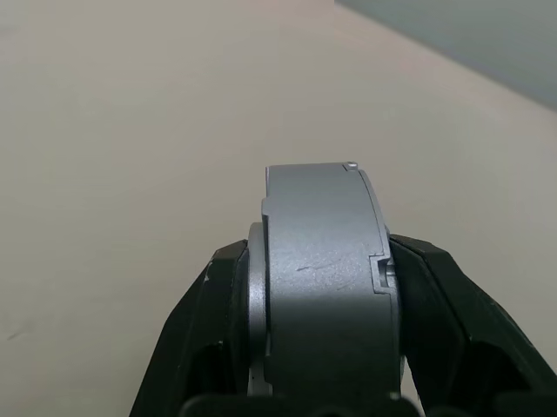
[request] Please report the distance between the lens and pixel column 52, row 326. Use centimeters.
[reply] About 10.9 cm.
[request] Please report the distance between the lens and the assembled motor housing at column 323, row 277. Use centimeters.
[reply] About 7.7 cm.
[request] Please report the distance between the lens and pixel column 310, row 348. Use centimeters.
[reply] About 7.2 cm.
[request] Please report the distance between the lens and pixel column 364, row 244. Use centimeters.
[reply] About 8.3 cm.
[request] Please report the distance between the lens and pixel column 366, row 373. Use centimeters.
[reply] About 7.1 cm.
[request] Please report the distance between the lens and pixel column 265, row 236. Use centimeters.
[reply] About 8.7 cm.
